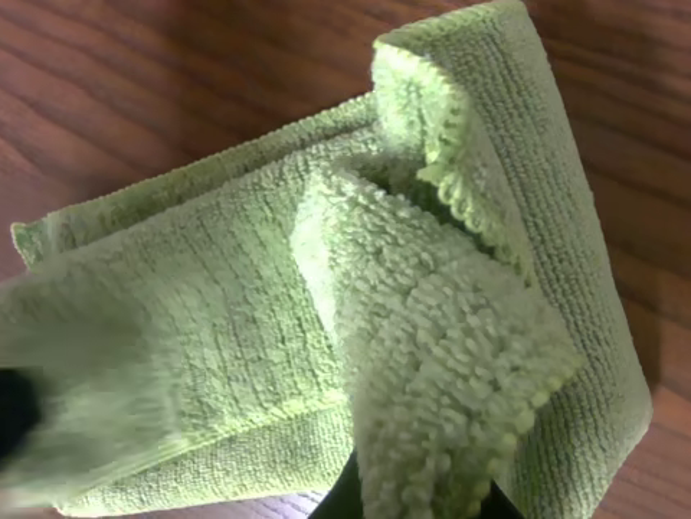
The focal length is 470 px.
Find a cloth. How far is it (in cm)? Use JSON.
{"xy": [336, 293], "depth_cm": 10.4}
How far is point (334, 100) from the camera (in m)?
0.149
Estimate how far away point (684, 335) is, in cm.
13.0
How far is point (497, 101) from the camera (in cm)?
11.4
